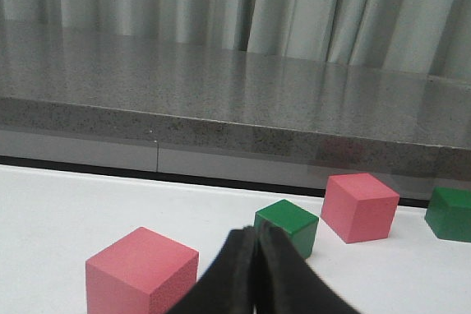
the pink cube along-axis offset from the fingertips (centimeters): 14.6
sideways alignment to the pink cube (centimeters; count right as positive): -7.9
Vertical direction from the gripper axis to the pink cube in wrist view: down
